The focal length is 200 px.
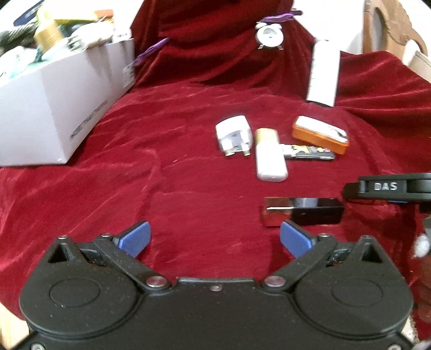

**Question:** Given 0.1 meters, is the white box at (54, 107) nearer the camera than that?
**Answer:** Nope.

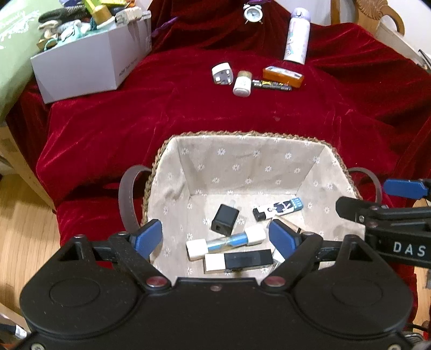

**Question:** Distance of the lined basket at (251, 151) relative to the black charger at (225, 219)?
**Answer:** Roughly 0.091 meters.

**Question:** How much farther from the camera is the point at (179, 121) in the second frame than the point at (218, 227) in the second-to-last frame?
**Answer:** 0.103 meters.

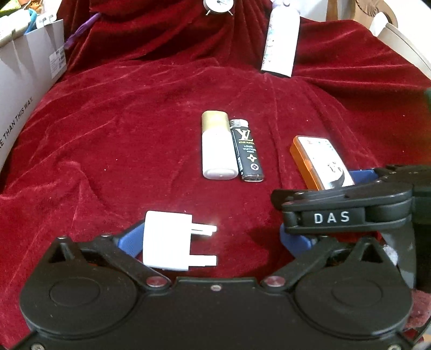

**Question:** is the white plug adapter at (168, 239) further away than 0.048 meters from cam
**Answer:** Yep.

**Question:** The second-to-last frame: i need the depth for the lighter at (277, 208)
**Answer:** Roughly 0.269 meters.

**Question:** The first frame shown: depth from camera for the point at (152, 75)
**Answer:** Roughly 0.390 meters.

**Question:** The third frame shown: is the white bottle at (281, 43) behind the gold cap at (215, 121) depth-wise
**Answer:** Yep.

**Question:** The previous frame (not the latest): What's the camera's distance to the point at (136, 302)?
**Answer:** Roughly 0.048 meters.

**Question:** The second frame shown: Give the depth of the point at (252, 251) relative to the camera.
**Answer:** Roughly 0.224 meters.

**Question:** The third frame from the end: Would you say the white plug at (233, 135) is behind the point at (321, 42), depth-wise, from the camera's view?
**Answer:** Nope.

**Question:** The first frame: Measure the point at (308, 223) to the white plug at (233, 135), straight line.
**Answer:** Roughly 0.125 meters.

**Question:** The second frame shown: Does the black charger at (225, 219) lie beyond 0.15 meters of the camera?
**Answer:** Yep.

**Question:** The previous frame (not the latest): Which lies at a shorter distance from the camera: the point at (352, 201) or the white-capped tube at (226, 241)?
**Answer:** The point at (352, 201).

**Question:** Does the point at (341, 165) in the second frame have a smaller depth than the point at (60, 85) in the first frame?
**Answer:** Nope.

